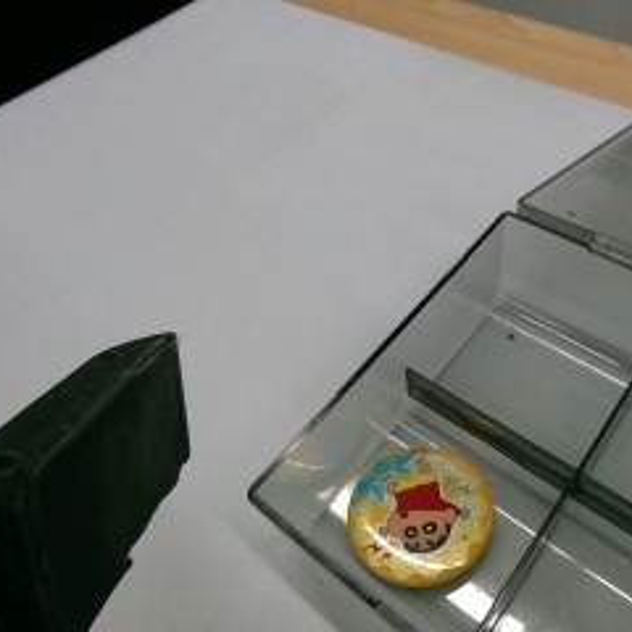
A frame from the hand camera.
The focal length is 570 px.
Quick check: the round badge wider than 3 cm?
Yes
